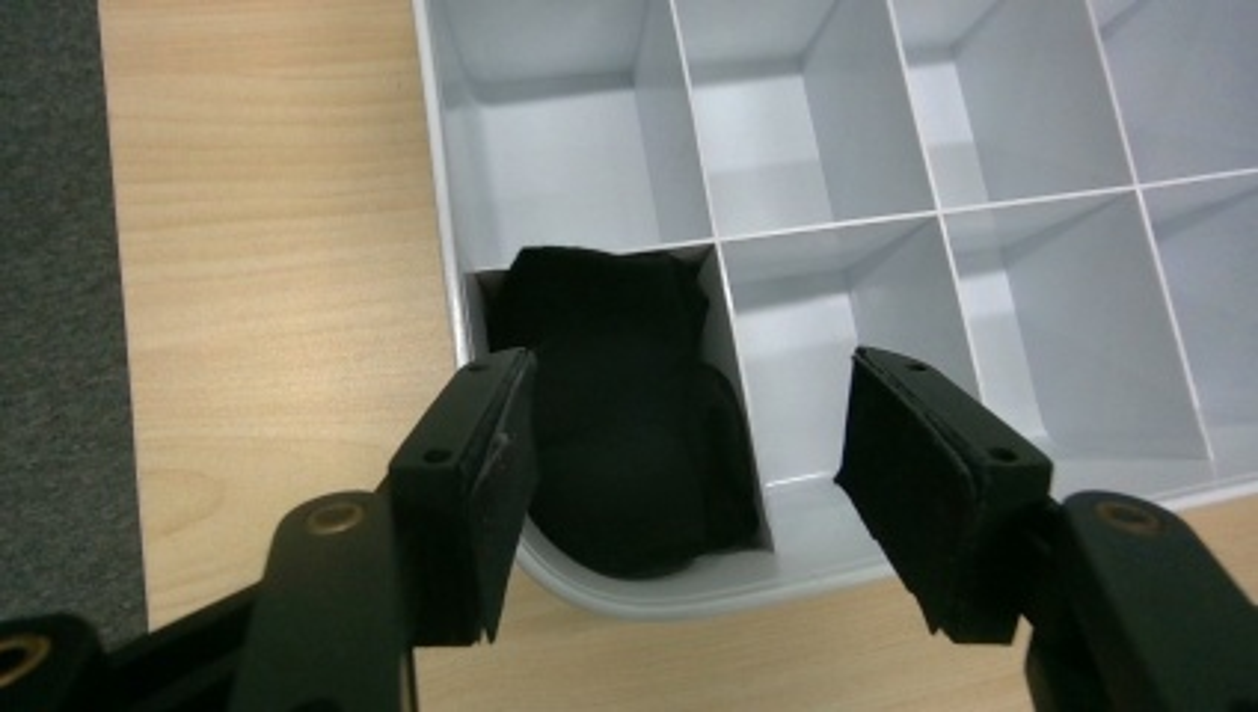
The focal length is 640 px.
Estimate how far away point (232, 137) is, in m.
0.198
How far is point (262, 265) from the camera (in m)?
0.195
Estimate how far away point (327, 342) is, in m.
0.195
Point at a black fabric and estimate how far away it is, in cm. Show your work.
Position in the image: (645, 502)
Edges: (587, 251), (662, 571)
Apparent size = √((662 − 587)² + (571 − 251)²) = 329 px
Actual size ≈ 7.4 cm
Depth = focal length × actual size ÷ apparent size = 640 × 7.4 ÷ 329 = 14.4 cm
